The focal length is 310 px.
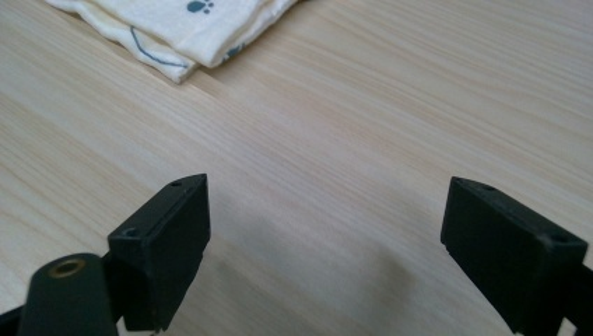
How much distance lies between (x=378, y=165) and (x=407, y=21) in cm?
11.6

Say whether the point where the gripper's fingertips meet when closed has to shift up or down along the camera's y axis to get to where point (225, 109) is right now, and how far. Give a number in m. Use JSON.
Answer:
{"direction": "up", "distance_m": 0.034}

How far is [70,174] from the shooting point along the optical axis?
0.118 metres

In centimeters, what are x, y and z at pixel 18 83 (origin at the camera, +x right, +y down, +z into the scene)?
(-12.6, -3.8, 13.7)

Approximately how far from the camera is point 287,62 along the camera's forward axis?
16.4 cm

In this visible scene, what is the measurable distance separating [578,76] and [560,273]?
0.190 metres

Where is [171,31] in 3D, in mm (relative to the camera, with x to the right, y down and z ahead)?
(-60, -65, 145)

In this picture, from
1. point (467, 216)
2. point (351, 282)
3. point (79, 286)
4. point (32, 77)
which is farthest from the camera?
point (32, 77)

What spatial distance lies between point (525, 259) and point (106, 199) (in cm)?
13.1

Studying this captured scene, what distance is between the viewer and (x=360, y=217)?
123 mm

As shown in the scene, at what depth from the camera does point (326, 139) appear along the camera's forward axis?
140 mm

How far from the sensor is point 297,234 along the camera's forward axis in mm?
116

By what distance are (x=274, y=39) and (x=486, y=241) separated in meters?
0.145

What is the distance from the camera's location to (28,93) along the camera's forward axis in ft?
0.443

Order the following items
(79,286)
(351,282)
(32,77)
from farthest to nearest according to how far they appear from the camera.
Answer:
(32,77), (351,282), (79,286)

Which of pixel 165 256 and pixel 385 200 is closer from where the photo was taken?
pixel 165 256

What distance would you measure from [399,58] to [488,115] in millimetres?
58

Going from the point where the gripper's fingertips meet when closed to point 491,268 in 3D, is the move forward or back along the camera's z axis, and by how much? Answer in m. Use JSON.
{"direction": "back", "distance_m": 0.039}

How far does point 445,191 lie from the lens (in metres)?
0.133

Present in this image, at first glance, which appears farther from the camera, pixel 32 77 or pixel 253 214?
pixel 32 77

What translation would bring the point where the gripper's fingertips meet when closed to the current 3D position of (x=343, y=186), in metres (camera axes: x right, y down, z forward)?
(0.011, 0.002, 0.016)

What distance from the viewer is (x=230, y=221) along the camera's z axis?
116 mm

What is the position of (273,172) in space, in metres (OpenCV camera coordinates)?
(-0.010, 0.002, 0.129)

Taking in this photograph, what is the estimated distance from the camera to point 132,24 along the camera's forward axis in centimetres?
14.9

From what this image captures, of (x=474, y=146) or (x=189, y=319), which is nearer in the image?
(x=189, y=319)

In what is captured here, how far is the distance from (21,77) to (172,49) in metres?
0.069

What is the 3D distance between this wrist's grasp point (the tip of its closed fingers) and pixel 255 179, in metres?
0.029
